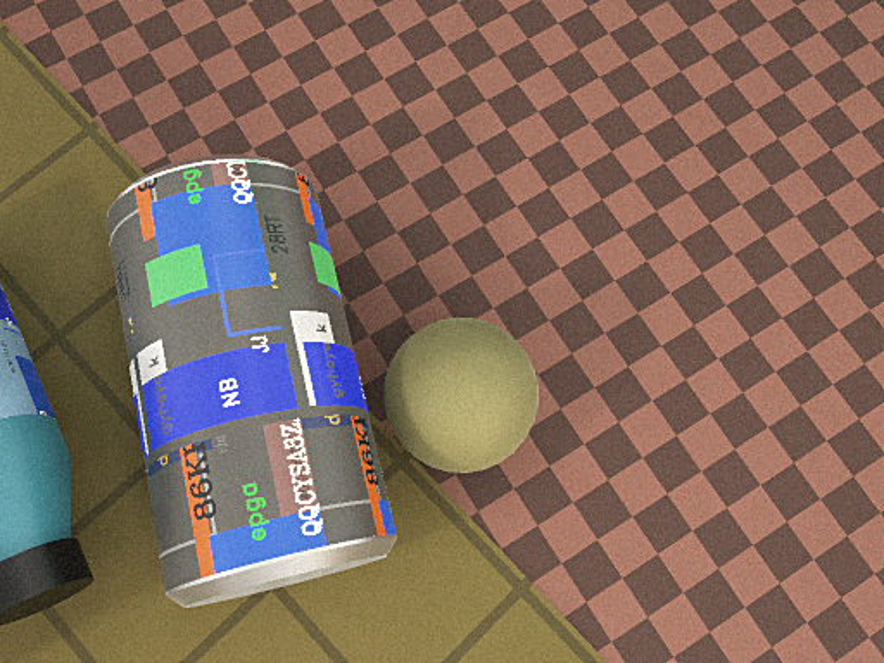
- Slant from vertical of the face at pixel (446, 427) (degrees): 52
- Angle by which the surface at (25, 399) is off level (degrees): 65
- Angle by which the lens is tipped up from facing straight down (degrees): 16
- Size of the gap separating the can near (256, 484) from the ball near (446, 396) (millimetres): 6
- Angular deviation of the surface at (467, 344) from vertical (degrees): 63
